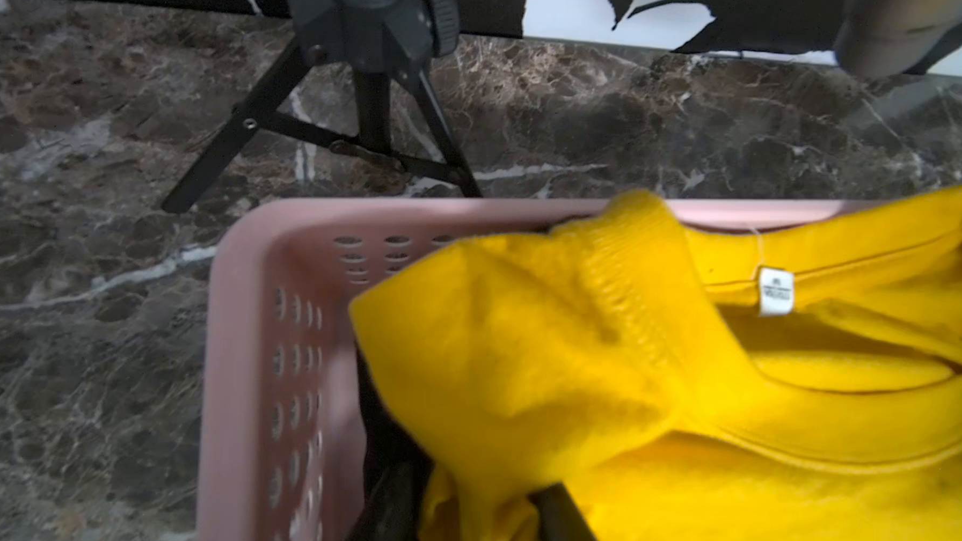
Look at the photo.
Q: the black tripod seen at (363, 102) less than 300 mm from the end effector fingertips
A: yes
